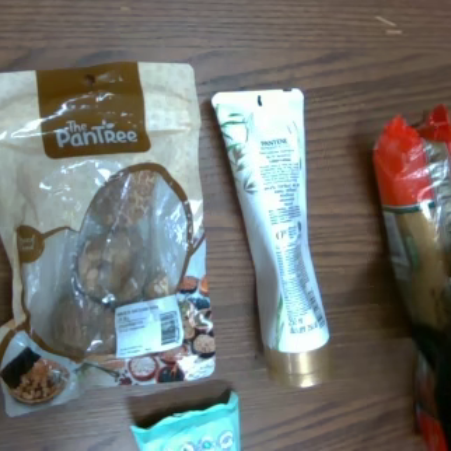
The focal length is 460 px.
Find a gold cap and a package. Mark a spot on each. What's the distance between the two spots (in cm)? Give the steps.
Gold cap: pixel (297, 369), depth: about 31.1 cm
Package: pixel (86, 133), depth: about 29.6 cm
Difference in the image plane: about 21.2 cm
Depth difference = 31.1 - 29.6 = 1.5 cm
Straight-line distance = sqrt(difference in the image plane^2 + depth difference^2) = sqrt(21.2^2 + 1.5^2) = 21.3 cm
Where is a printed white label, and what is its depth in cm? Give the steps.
Pixel: (149, 320)
Opposite edges: (116, 333), (179, 320)
Apparent span = sqrt((179 - 116)^2 + (333 - 320)^2) = 64 px
Actual span: about 4.5 cm
Distance = focal length * actual span / apparent span = 460 * 4.5 / 64 = 32.3 cm
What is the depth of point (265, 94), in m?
0.331
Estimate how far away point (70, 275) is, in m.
0.298
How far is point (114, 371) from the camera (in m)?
0.312
